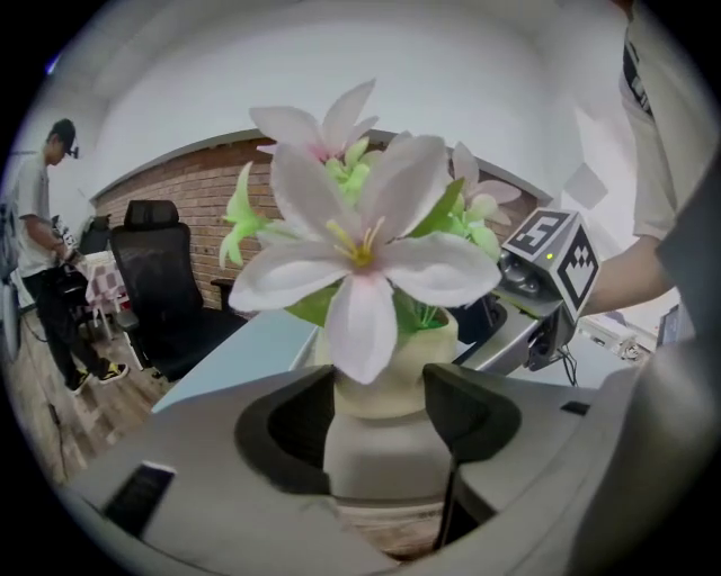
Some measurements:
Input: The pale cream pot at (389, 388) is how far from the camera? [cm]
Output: 8.9 centimeters
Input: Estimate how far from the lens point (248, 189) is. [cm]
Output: 71.0 centimeters
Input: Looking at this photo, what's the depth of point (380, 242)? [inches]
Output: 2.9 inches
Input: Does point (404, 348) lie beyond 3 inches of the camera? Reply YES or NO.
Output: YES
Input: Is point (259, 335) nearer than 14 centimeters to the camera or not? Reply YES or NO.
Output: NO
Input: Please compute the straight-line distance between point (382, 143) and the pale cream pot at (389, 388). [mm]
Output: 927 millimeters
